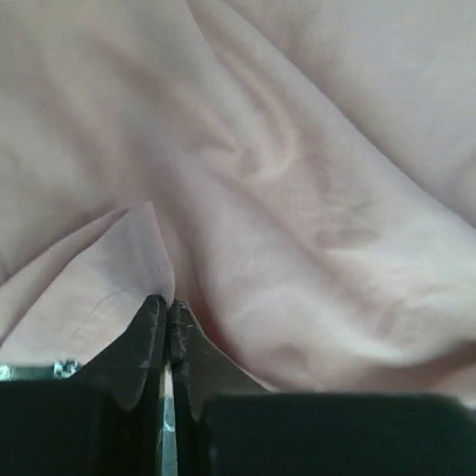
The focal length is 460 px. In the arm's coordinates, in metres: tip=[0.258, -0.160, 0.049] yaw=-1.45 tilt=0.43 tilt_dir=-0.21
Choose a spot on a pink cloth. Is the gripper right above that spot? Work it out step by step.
Pink cloth: at (139, 261)
Where the gripper would land: (160, 273)
Error right in the picture ~ -0.008 m
Error up in the picture ~ 0.004 m
Picture right, in the arm's axes = (cos(yaw), sin(yaw)) = (cos(-1.45), sin(-1.45)) = (0.121, -0.993)
Picture up, in the arm's axes = (-sin(yaw), cos(yaw)) = (0.993, 0.121)
Move = error right * picture right + error up * picture up = -0.008 * (0.121, -0.993) + 0.004 * (0.993, 0.121) = (0.003, 0.008) m
Goal = tip + move = (0.258, -0.160) + (0.003, 0.008) = (0.261, -0.152) m
Length of the move = sqrt(0.003**2 + 0.008**2) = 0.009 m
Lined up (within 0.02 m)? 0.009 < 0.02, so yes
